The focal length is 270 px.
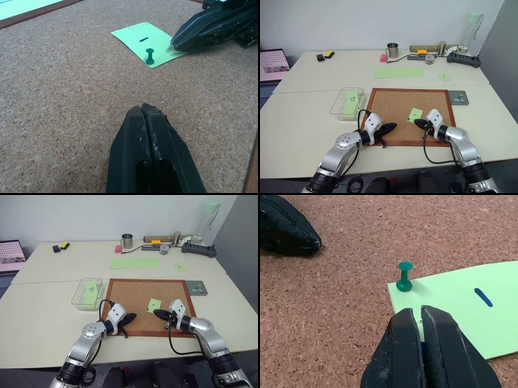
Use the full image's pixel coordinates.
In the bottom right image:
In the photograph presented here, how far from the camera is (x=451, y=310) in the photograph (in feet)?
0.38

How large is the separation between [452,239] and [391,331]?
0.310ft

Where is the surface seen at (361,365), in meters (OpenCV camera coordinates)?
(-0.011, 0.028, 0.103)

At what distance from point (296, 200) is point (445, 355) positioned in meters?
0.18

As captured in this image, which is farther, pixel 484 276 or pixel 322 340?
pixel 484 276

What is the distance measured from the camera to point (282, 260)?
0.492ft

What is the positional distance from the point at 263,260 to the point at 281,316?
0.05 m

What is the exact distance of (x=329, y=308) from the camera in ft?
0.41

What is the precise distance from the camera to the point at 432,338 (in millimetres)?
79

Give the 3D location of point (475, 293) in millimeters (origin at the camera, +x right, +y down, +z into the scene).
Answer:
(41, 1, 126)

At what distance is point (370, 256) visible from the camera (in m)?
0.15

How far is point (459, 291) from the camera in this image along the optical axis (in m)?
0.13

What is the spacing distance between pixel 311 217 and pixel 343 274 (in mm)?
67

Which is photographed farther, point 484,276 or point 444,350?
point 484,276

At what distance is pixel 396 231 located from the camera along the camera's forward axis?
0.545ft

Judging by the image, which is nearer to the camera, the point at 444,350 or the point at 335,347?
the point at 444,350

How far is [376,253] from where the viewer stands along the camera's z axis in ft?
0.49
